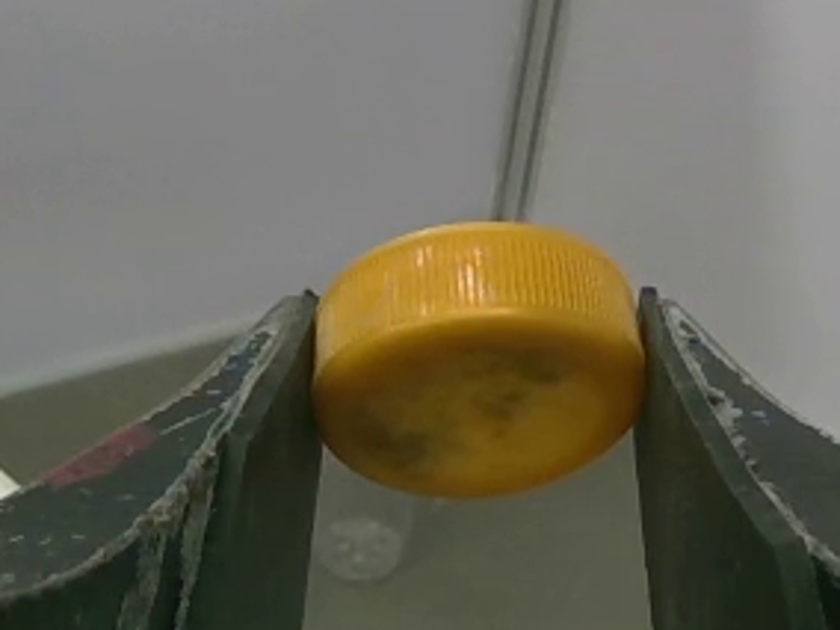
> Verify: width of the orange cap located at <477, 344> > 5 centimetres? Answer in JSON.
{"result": false}
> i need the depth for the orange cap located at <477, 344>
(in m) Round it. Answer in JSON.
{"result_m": 0.12}
